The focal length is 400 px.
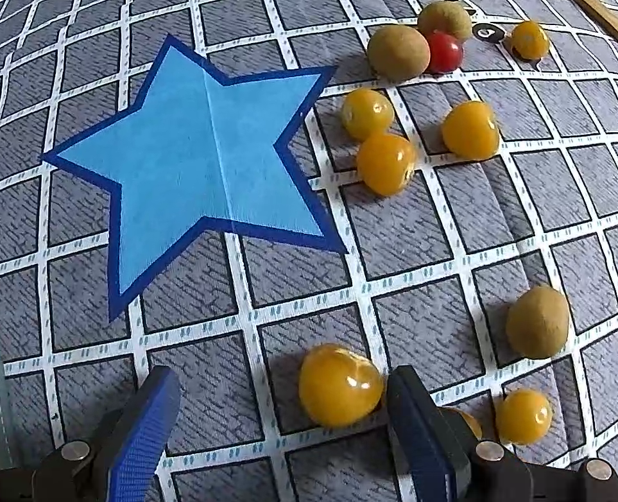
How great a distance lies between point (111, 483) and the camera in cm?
6.2

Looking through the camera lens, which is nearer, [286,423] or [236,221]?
[286,423]

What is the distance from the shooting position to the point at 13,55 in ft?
0.561

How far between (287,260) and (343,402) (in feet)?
0.172

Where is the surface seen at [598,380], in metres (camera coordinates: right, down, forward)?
(0.118, 0.050, 0.122)

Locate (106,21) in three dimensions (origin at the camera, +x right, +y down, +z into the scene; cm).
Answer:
(-11.3, -13.3, 17.7)

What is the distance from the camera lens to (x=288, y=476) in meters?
0.111

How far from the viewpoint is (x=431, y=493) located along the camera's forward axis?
7.3 cm

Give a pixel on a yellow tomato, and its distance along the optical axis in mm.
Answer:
[337, 393], 104 mm

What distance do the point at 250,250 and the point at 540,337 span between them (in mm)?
102

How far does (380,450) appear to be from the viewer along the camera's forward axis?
11.5 cm

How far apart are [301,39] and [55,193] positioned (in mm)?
132

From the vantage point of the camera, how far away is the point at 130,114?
0.507 feet

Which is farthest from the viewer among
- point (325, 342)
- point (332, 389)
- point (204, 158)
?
point (204, 158)

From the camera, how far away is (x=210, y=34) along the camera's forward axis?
171mm

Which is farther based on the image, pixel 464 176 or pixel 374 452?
pixel 464 176

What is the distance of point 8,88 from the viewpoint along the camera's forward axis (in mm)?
162

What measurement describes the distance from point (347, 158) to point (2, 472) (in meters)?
0.150
